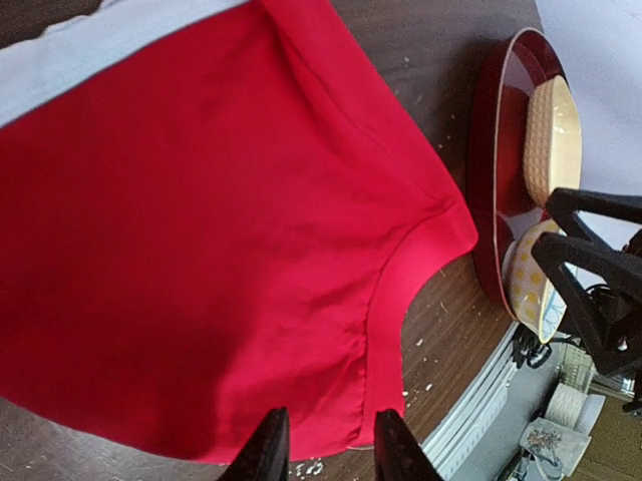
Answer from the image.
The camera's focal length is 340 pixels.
finger alignment to the red fabric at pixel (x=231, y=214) ... 0.04 metres left, then 0.05 metres up
the red fabric forward separation from fingertips along the approach axis ... 0.05 metres
